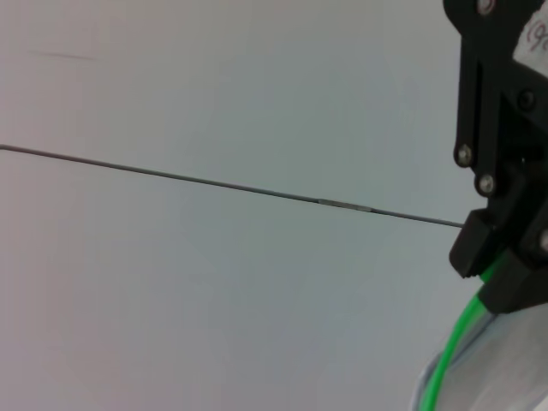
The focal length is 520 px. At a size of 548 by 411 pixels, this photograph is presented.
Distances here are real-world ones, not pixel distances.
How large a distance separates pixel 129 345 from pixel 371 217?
0.691 ft

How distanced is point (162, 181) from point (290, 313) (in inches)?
5.73

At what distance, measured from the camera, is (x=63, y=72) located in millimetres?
422

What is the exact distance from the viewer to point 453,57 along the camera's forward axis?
0.423m

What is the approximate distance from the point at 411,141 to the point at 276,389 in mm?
222

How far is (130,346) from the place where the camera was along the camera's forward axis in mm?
387

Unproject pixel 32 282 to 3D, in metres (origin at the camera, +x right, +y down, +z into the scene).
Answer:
(-0.176, 0.056, 0.394)

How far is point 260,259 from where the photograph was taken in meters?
0.408

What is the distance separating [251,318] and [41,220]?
17.8 centimetres

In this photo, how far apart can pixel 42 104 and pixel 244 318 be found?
23.4cm

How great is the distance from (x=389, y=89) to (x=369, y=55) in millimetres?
32

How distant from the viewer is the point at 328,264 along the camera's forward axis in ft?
1.348

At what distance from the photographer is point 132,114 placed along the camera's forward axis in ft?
1.383

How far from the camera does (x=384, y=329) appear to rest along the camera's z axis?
15.87 inches

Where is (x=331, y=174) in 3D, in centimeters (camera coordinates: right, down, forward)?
(5.2, -2.7, 42.3)

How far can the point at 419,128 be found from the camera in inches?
16.81

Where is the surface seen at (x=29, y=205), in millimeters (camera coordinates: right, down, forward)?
(-184, -2, 406)

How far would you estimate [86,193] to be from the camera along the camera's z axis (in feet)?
1.348
